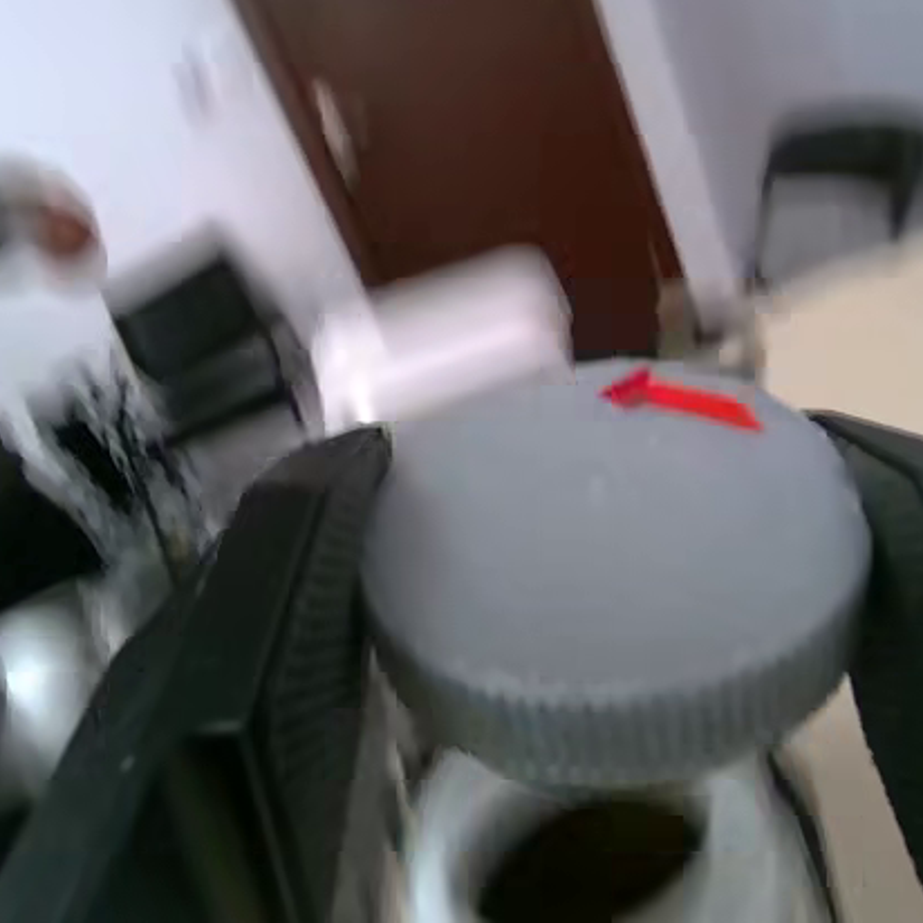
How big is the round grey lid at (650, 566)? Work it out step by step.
True size ~ 4.6 cm
Endpoints: (376, 644), (859, 508)
Apparent size = sqrt((859 - 376)**2 + (644 - 508)**2) = 502 px
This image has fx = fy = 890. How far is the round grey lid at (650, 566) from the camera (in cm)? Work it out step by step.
Distance from the camera = focal length * true size / apparent size = 890 * 4.6 / 502 = 8.2 cm
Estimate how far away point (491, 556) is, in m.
0.082
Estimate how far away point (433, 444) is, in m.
0.099
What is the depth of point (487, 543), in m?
0.083
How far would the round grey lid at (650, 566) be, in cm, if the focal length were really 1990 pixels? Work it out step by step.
Distance from the camera = focal length * true size / apparent size = 1990 * 4.6 / 502 = 18.2 cm
